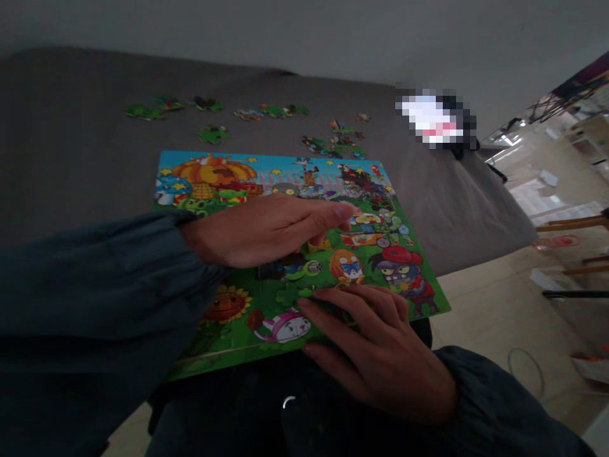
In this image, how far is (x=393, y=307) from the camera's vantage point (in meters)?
0.170

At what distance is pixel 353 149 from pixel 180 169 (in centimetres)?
24.9

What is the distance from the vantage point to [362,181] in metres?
0.295

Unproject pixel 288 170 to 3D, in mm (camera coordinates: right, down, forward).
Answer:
(-20, -105, 283)

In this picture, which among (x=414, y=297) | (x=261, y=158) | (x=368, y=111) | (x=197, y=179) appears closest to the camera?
(x=414, y=297)

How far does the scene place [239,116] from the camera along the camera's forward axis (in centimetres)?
31.0

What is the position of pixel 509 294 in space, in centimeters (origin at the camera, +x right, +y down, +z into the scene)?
(121.9, 52.0, 105.3)

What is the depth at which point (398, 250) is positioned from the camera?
0.802ft

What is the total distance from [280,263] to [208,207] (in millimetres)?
114

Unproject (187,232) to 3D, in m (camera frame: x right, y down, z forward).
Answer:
(-0.076, 0.004, 0.146)

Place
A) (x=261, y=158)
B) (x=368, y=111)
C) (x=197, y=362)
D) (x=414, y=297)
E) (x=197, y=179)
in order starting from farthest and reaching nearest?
(x=368, y=111), (x=261, y=158), (x=197, y=179), (x=414, y=297), (x=197, y=362)

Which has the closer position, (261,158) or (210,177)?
(210,177)

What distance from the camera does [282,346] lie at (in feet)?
0.593

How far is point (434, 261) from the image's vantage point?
0.257m

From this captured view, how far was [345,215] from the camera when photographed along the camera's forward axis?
0.477 feet

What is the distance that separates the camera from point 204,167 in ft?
0.873

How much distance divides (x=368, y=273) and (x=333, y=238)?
0.217ft

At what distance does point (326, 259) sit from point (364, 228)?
75 mm

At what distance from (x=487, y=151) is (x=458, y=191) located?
4.422ft

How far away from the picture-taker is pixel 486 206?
12.61 inches

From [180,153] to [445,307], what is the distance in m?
0.396

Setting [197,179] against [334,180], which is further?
[334,180]

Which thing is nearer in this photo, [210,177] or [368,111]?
[210,177]
